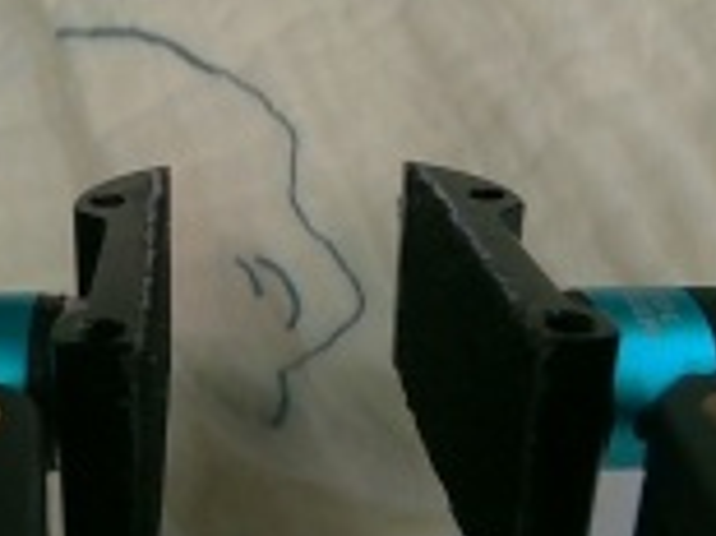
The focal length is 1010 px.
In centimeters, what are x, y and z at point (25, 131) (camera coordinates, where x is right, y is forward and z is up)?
(-4.8, 14.0, 2.0)

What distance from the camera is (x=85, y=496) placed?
71 millimetres

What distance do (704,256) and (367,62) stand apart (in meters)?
0.050

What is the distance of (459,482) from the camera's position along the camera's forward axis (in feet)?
0.286

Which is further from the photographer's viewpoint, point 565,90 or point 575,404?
point 565,90

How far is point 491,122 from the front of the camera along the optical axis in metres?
0.137

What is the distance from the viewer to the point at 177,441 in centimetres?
11.8

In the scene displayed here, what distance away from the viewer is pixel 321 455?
0.117 m

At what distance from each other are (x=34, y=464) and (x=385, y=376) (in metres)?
0.064

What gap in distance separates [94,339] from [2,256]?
0.067m

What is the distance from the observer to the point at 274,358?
123 mm

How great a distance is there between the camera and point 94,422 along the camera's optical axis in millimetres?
70

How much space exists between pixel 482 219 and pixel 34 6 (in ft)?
0.311

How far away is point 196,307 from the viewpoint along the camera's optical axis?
0.126 metres

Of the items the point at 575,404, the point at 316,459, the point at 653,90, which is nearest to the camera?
the point at 575,404

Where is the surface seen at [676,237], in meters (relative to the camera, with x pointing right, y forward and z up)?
(0.037, 0.128, 0.004)

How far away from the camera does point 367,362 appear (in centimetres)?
12.2

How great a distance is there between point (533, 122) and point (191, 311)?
5.1 centimetres

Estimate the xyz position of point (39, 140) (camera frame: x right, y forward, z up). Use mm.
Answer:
(-46, 139, 18)

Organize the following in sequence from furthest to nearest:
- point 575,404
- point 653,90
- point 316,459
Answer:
point 653,90
point 316,459
point 575,404

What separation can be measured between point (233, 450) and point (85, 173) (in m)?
0.046

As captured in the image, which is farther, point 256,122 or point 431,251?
point 256,122

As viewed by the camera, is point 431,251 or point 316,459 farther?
point 316,459
